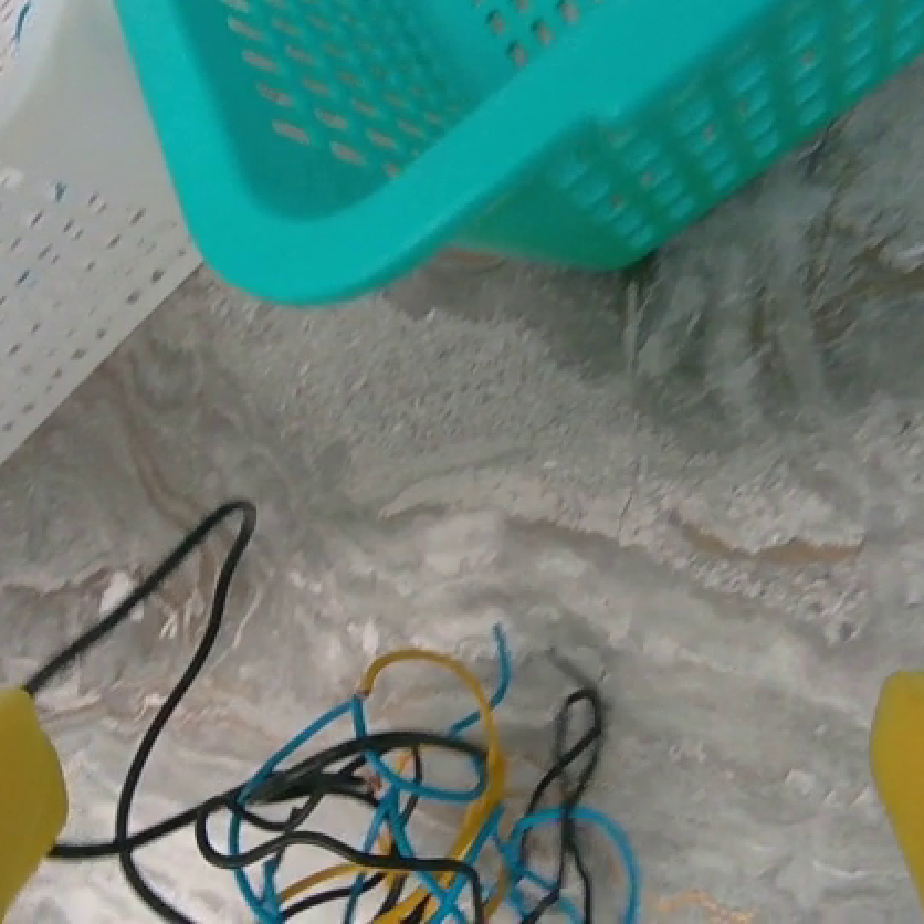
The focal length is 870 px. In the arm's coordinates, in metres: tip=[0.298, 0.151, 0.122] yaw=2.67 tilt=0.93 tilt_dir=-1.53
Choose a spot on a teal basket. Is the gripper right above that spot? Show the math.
Teal basket: at (403, 60)
Going straight down, the gripper lands at: (738, 702)
Gap right in the image ≈ -0.054 m
Gap up in the image ≈ 0.159 m
Image right, in the arm's axes = (cos(yaw), sin(yaw)) = (cos(2.67), sin(2.67)) = (-0.891, 0.454)
Image up, in the arm's axes = (-sin(yaw), cos(yaw)) = (-0.454, -0.891)
Move = gap right * image right + gap up * image up = -0.054 * (-0.891, 0.454) + 0.159 * (-0.454, -0.891) = (-0.024, -0.166) m
Target = tip + move = (0.298, 0.151) + (-0.024, -0.166) = (0.274, -0.015) m
Length of the move = sqrt((-0.024)^2 + (-0.166)^2) = 0.168 m
Lined up (within 0.02 m)? 0.168 >= 0.02, so no
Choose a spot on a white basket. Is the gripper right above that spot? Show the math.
White basket: at (25, 237)
Going straight down, the gripper lands at: (738, 702)
Gap right in the image ≈ -0.148 m
Gap up in the image ≈ 0.119 m
Image right, in the arm's axes = (cos(yaw), sin(yaw)) = (cos(2.67), sin(2.67)) = (-0.891, 0.454)
Image up, in the arm's axes = (-sin(yaw), cos(yaw)) = (-0.454, -0.891)
Move = gap right * image right + gap up * image up = -0.148 * (-0.891, 0.454) + 0.119 * (-0.454, -0.891) = (0.078, -0.173) m
Target = tip + move = (0.298, 0.151) + (0.078, -0.173) = (0.376, -0.022) m
Length of the move = sqrt(0.078^2 + (-0.173)^2) = 0.190 m
Lined up (within 0.02 m)? 0.190 >= 0.02, so no
